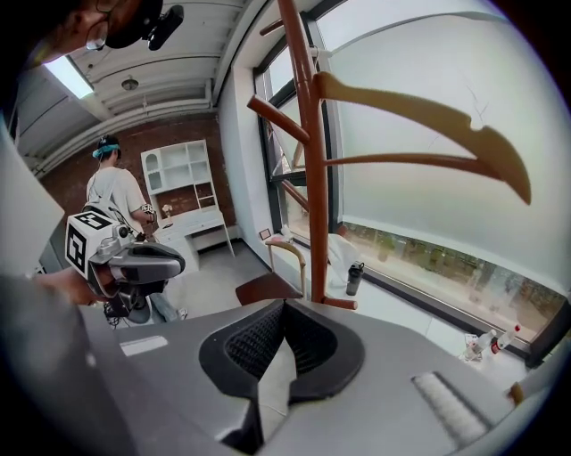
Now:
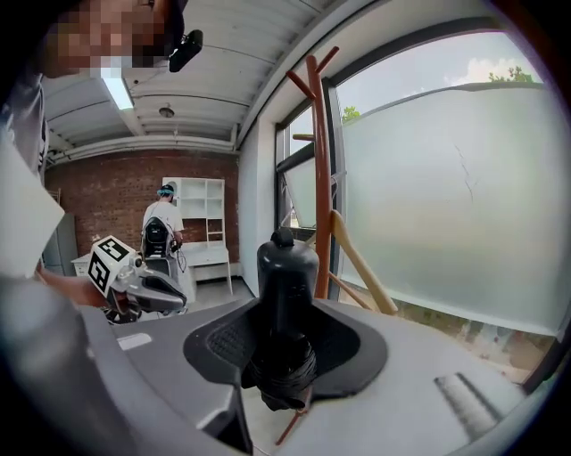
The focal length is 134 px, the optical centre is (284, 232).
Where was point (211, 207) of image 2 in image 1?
[196, 171]
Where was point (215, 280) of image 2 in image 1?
[215, 246]
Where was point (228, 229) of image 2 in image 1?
[219, 191]
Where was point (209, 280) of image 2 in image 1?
[209, 247]
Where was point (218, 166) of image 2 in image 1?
[196, 128]
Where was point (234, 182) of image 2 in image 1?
[216, 141]
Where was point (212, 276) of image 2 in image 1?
[212, 243]
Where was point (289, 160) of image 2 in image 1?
[272, 102]
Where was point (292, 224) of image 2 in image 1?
[284, 171]
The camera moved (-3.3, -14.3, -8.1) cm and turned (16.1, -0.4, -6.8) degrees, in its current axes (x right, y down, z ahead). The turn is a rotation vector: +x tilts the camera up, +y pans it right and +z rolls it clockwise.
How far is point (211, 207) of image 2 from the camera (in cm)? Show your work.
In image 1: (196, 171)
Lens distortion: too large to triangulate
Estimated depth ≈ 212.8 cm
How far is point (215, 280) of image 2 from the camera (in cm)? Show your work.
In image 1: (215, 246)
Lens distortion: too large to triangulate
Estimated depth ≈ 243.0 cm
